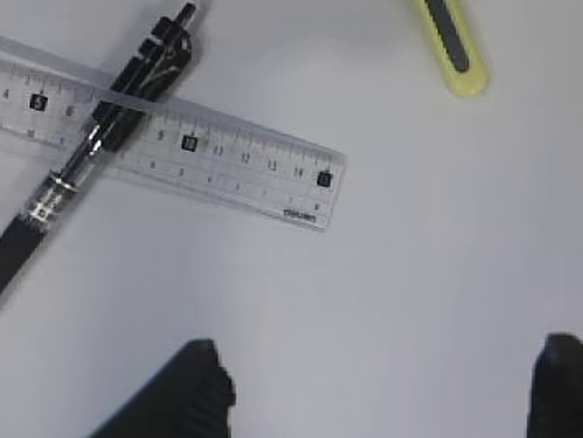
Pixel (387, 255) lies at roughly 30.3 centimeters from the camera.
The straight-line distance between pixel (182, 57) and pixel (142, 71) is 1.4 centimeters.
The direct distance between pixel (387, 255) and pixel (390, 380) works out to 4.8 centimeters.
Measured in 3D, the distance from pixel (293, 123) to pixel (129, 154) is 5.8 centimeters.
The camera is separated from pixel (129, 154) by 29.3 centimeters.
